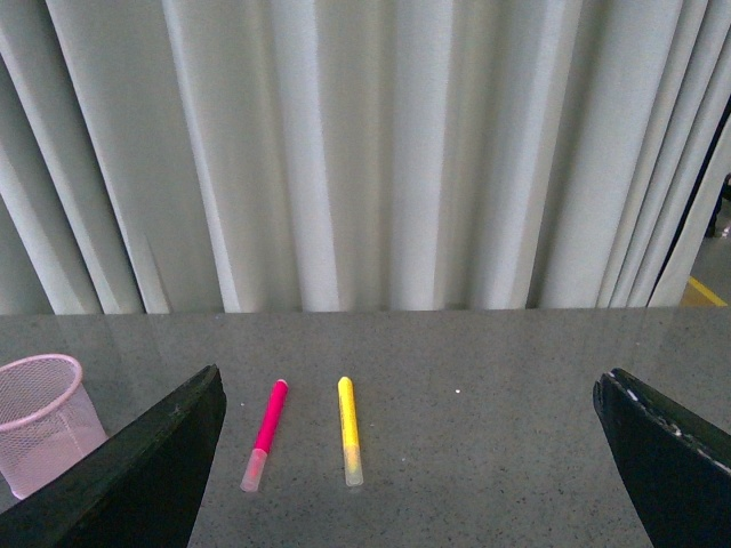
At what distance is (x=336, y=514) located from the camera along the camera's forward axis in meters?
0.38

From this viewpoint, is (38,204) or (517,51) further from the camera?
(38,204)

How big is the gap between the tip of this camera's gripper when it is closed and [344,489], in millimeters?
346

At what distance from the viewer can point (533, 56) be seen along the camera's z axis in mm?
492

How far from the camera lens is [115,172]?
0.54m

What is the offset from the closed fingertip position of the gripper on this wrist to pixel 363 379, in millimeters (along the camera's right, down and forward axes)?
(-11, 94, 432)

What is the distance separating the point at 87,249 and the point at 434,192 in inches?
18.25

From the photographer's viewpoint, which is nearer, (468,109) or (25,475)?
(25,475)

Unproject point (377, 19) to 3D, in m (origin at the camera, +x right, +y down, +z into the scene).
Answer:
(0.013, -0.303, 0.526)

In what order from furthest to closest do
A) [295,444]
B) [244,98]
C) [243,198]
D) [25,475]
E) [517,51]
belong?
[243,198] → [244,98] → [517,51] → [295,444] → [25,475]

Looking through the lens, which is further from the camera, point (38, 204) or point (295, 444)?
point (38, 204)

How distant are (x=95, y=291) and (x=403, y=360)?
468 millimetres

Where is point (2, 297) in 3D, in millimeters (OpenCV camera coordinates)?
(-538, 26, 667)

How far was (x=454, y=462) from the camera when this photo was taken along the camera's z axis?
1.397 ft

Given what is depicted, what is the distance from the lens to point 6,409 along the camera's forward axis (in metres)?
0.39

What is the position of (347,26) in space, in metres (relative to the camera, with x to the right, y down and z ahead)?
(-0.021, -0.283, 0.505)

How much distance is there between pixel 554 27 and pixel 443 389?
0.40 metres

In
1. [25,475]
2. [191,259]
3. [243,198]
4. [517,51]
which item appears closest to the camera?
[25,475]

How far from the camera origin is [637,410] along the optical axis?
0.09 metres

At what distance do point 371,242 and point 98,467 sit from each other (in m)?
0.62

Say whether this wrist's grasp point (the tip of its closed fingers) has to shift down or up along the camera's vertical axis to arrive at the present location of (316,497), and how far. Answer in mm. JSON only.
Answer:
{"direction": "down", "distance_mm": 168}

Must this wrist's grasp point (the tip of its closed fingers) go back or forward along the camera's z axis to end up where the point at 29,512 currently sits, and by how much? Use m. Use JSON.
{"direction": "back", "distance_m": 0.040}

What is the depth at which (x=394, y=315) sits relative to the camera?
657mm

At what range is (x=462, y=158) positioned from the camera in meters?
0.60

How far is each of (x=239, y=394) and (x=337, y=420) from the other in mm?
122

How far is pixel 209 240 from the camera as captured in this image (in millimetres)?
656
